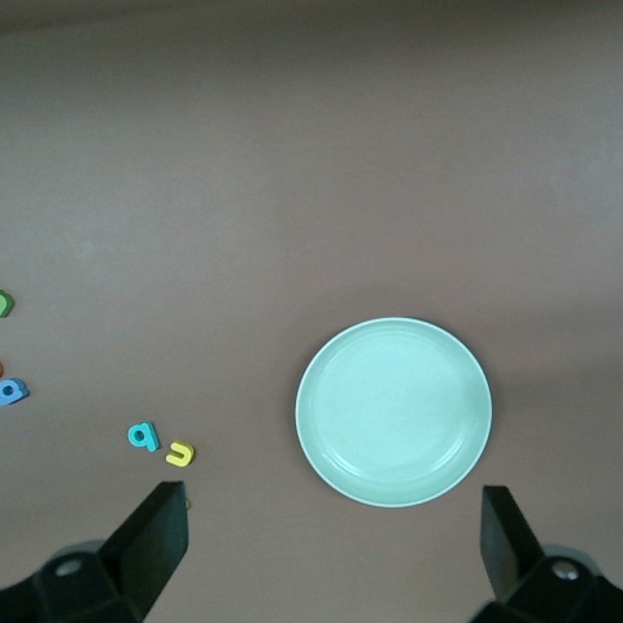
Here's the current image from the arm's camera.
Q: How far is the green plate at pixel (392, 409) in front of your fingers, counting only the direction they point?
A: Something like 358 mm.
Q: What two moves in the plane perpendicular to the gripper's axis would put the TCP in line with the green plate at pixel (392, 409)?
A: You'd move 36 mm to the right and 83 mm down.
